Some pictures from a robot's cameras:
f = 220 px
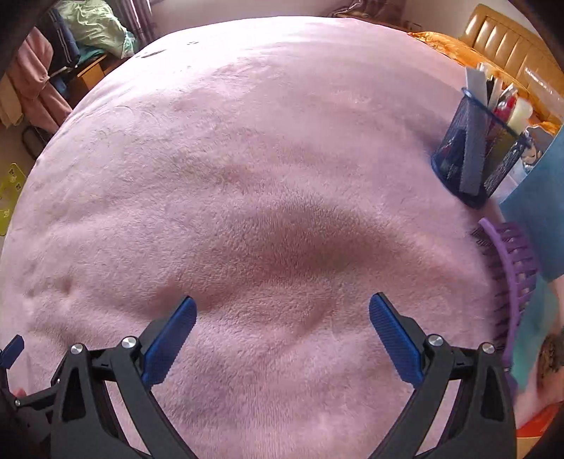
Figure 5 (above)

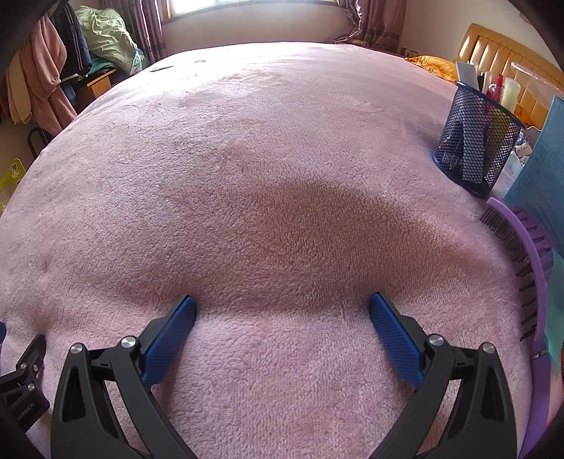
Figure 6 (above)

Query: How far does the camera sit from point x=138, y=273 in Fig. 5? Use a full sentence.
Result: Point x=138, y=273 in Fig. 5 lies at roughly 124 millimeters from the camera.
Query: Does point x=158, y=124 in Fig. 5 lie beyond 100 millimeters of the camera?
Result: Yes
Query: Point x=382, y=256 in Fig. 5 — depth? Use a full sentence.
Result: The camera's distance to point x=382, y=256 in Fig. 5 comes out to 133 millimeters.
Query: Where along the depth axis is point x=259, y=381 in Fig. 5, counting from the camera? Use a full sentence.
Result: The camera sees point x=259, y=381 in Fig. 5 at a depth of 106 millimeters.
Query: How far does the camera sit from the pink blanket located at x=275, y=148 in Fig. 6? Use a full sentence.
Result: Along the camera's viewing axis, the pink blanket located at x=275, y=148 in Fig. 6 is 150 millimeters out.
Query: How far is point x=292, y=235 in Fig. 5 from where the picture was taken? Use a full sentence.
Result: The camera is separated from point x=292, y=235 in Fig. 5 by 136 millimeters.
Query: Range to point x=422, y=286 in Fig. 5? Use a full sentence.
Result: The estimated depth of point x=422, y=286 in Fig. 5 from the camera is 126 millimeters.
